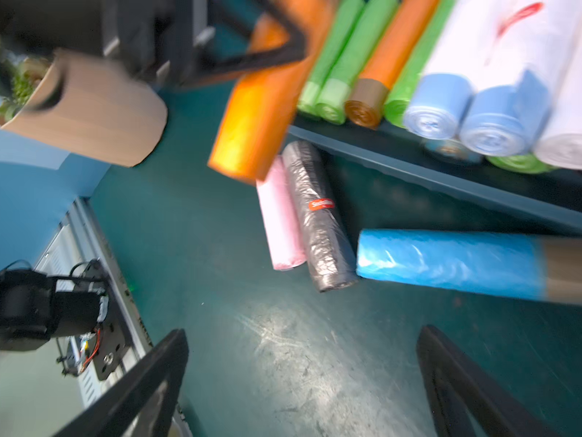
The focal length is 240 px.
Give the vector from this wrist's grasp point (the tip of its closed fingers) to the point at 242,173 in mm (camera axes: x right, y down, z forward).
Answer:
(-38, -77, 68)

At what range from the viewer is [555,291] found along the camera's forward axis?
161 mm

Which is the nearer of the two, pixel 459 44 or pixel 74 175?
pixel 459 44

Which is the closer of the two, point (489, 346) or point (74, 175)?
point (489, 346)

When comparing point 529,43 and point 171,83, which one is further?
point 529,43

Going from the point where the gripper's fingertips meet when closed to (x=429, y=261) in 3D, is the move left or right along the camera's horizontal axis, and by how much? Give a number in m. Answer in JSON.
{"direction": "right", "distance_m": 0.104}

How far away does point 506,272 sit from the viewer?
0.172 m

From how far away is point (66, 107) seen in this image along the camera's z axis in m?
0.359

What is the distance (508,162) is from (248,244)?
27.9cm

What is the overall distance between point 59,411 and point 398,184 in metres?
0.605

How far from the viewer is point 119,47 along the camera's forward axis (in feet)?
0.323

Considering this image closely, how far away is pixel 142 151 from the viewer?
479mm

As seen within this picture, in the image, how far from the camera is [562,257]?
0.159 m

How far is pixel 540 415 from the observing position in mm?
174

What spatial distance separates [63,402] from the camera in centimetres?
40.6

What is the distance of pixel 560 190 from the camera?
0.194m

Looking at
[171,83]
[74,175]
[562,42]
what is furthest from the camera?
[74,175]

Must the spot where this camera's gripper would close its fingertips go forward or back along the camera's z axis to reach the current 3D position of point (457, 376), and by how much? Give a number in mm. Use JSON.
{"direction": "back", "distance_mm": 21}

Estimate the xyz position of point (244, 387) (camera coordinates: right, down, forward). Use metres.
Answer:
(-0.051, 0.173, 0.276)

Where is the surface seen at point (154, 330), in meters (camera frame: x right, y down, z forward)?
(-0.200, 0.151, 0.361)

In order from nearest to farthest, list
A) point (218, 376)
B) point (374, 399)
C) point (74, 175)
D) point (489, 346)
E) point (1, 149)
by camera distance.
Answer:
point (489, 346) → point (374, 399) → point (218, 376) → point (1, 149) → point (74, 175)

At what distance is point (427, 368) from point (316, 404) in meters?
0.188

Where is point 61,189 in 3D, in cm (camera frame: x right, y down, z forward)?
(-52.4, -6.1, 55.5)

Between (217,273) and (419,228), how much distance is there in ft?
0.828

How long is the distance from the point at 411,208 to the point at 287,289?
0.510 ft

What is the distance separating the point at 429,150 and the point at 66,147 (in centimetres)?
54.0

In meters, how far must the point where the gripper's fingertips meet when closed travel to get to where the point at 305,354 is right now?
0.180
